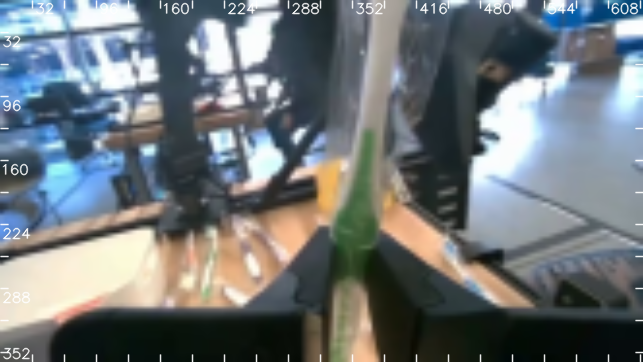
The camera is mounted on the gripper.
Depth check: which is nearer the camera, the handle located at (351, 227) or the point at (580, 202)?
The handle located at (351, 227) is closer to the camera.

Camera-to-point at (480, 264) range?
Looks like 0.41 metres.

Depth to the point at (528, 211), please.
2.03 metres or so.

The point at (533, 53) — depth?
Maybe 0.17 metres.

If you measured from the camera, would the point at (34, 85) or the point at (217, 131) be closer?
The closer one is the point at (217, 131).

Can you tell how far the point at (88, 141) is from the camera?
The point at (88, 141) sits about 3.62 metres away.

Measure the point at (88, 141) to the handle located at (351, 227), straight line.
It comes to 4.45 metres.

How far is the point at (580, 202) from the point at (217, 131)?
I get 2.25 metres.

